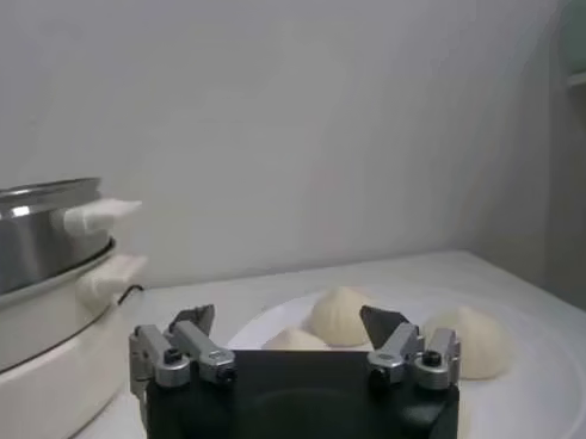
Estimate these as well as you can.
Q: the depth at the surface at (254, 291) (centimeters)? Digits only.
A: 63.1
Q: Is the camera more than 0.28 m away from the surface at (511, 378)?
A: yes
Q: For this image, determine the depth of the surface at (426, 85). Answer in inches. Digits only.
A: 25.8
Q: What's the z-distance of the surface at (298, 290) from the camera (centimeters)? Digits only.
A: 62.4
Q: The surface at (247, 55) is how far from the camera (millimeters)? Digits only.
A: 585
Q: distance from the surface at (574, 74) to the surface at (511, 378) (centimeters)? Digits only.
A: 58.3
